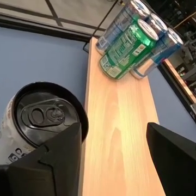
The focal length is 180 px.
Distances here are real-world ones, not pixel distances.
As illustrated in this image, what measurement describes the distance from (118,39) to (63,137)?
0.298 meters

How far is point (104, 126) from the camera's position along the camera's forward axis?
295 mm

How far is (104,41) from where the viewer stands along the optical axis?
1.335ft

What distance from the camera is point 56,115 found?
0.393 feet

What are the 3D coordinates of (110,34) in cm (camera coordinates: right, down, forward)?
(2.7, -14.2, 39.2)

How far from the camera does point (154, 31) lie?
34.7 cm

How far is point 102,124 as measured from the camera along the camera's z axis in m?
0.296

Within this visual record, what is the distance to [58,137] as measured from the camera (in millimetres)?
81

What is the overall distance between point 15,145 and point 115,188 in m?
0.181

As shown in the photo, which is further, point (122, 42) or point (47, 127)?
point (122, 42)

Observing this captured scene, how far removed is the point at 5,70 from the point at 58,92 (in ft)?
0.675

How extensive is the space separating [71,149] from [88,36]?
0.464m

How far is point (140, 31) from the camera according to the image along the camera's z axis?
31.9 cm

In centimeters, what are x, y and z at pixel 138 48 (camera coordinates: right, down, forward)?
(7.6, -9.4, 33.3)

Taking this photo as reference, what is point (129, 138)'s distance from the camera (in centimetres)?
31.6

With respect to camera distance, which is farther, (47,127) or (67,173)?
(47,127)

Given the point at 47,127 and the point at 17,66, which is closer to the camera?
the point at 47,127
